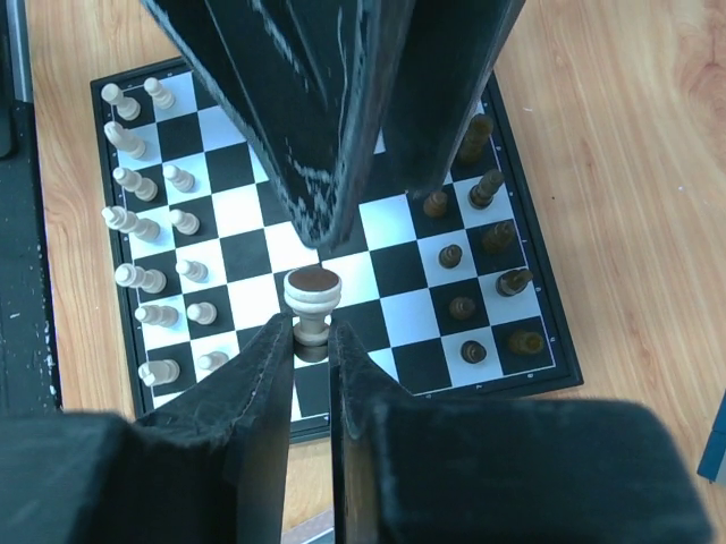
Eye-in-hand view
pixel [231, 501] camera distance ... 6 cm
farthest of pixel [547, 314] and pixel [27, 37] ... pixel [27, 37]
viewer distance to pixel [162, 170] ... 37 cm
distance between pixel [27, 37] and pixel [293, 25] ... 47 cm
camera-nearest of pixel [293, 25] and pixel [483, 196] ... pixel [293, 25]
